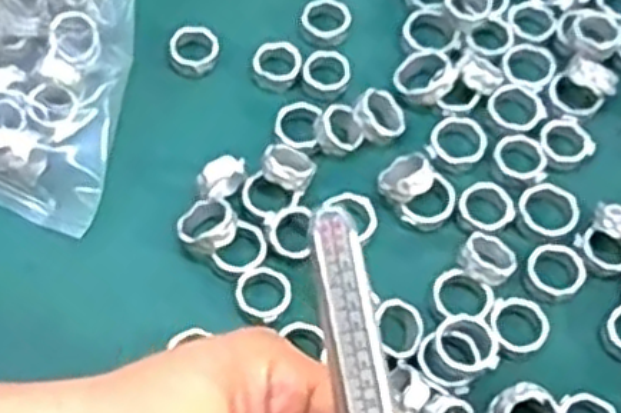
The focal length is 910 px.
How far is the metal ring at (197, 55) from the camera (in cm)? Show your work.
Opposite edges: (167, 50), (220, 50)
Real size ≈ 2.3 cm
Size in pixels = 220 − 167 = 53 px
Distance from the camera = focal length × real size ÷ size in pixels = 910 × 2.3 ÷ 53 = 39.5 cm
